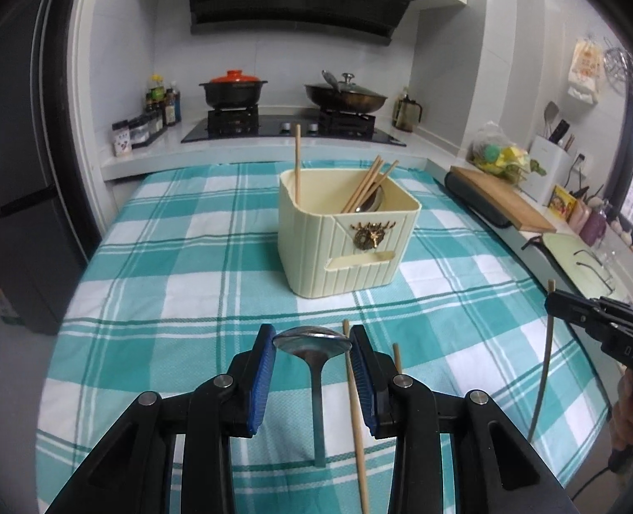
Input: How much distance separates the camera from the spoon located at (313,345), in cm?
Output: About 10.6 centimetres.
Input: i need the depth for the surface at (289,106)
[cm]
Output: About 105.5 centimetres.
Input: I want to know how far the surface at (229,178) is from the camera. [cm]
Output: About 57.3 centimetres.
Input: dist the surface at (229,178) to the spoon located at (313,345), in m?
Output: About 0.558 metres.
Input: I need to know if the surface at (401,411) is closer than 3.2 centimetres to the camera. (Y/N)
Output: N.
